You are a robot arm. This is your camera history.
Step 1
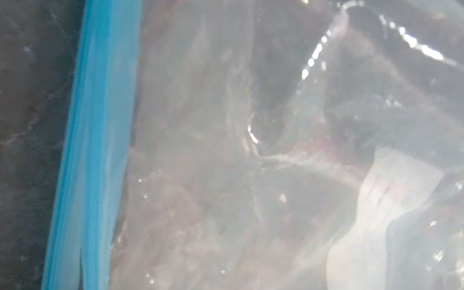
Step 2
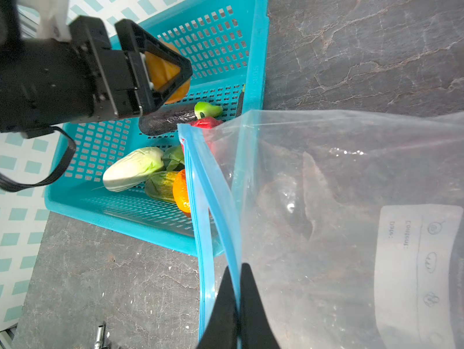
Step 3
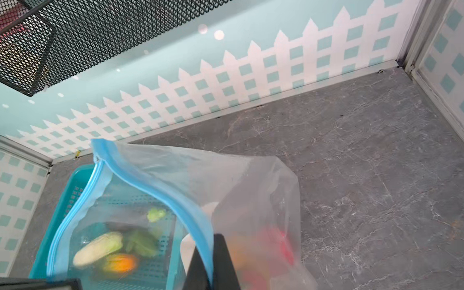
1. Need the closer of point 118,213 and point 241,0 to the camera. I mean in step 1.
Point 118,213
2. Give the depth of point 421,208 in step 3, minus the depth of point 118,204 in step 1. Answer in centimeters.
28.0 cm
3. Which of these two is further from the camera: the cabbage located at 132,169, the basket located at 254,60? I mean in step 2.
The cabbage
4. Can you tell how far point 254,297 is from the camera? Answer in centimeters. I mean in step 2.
Roughly 7.3 cm
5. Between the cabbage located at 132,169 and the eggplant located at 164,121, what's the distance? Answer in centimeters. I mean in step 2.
Roughly 8.9 cm
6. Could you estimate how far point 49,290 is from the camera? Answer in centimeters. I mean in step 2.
Roughly 45.9 cm
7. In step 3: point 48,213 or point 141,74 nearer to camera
Point 141,74
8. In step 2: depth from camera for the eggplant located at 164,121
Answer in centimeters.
Roughly 31.5 cm
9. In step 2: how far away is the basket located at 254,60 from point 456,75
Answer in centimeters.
Roughly 20.0 cm
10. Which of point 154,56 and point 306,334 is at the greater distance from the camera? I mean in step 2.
Point 306,334
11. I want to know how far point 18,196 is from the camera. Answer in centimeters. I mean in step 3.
Roughly 66.7 cm
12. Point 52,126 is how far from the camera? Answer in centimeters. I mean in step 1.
Roughly 8.5 cm
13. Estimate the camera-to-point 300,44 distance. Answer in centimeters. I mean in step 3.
Roughly 47.3 cm
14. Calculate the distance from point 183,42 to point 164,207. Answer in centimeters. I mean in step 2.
Roughly 22.1 cm
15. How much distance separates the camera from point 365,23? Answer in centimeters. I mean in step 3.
Roughly 44.7 cm
